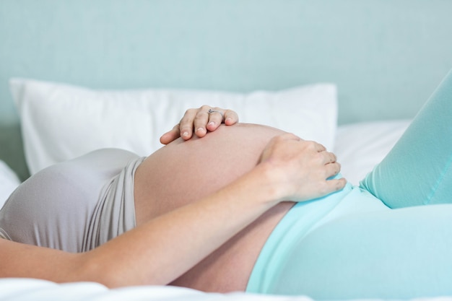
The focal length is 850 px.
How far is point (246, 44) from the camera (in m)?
1.98
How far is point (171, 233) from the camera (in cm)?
107.4
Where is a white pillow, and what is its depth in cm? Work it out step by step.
Position in the image: (151, 116)
Endpoints: (22, 122), (336, 107)
Span in the image = √((336 − 22)² + (122 − 107)²) = 314 px
Actual span ≈ 66.0 cm
Depth = focal length × actual span / span in the image = 850 × 66.0 / 314 = 178.7 cm
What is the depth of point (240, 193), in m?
1.11
